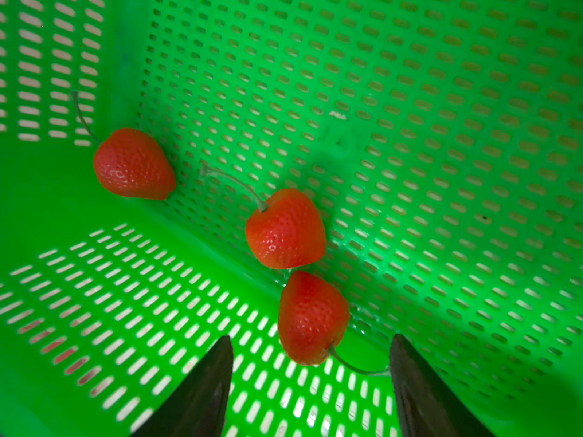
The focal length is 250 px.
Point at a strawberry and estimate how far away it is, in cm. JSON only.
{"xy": [313, 313], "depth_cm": 14.7}
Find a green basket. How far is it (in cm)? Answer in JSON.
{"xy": [458, 123], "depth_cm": 12.3}
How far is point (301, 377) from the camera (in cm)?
16.3
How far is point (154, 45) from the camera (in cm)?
16.7
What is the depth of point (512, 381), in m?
0.139
